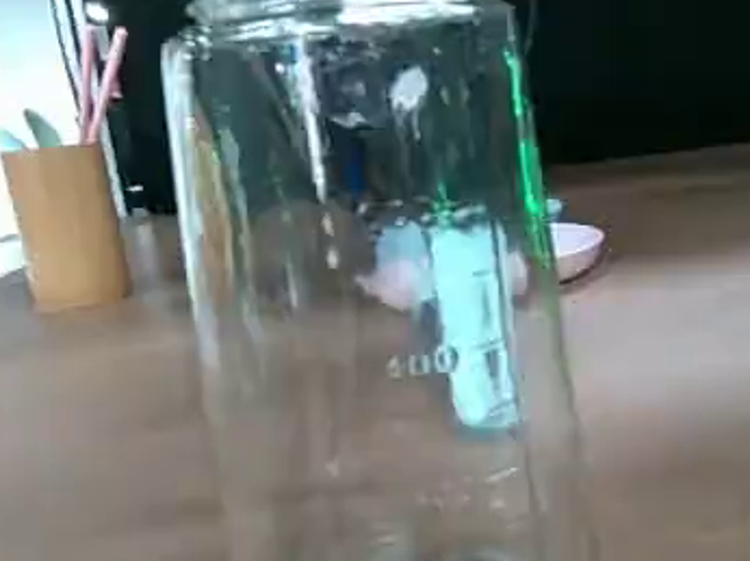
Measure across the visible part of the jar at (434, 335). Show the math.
Physical span ≈ 7.1 cm
Edge pixels: (203, 367), (560, 319)
Span in pixels = √((560 − 203)² + (367 − 319)²) = 360 px
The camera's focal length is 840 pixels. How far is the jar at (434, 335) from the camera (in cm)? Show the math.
Depth = focal length × physical span ÷ span in pixels = 840 × 7.1 ÷ 360 = 16.6 cm
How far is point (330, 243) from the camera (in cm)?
14.9
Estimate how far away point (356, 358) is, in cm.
15.4
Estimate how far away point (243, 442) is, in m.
0.162
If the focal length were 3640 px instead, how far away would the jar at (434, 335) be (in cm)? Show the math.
Depth = focal length × physical span ÷ span in pixels = 3640 × 7.1 ÷ 360 = 71.8 cm
